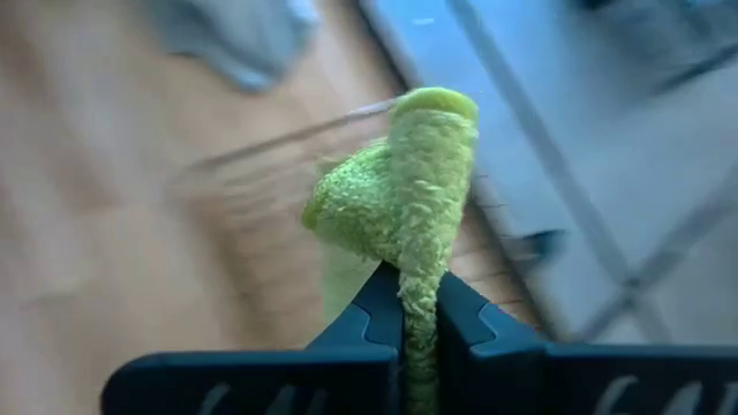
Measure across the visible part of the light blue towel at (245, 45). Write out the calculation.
Real size: about 14.5 cm
Endpoints: (166, 45), (305, 45)
Apparent size = 305 - 166 = 139 px
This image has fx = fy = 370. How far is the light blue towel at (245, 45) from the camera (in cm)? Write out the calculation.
Depth = focal length * real size / apparent size = 370 * 14.5 / 139 = 38.6 cm
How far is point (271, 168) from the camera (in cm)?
38.2
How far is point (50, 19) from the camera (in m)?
0.337
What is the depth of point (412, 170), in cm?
8.7
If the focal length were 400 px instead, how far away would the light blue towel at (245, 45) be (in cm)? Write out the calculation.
Depth = focal length * real size / apparent size = 400 * 14.5 / 139 = 41.7 cm
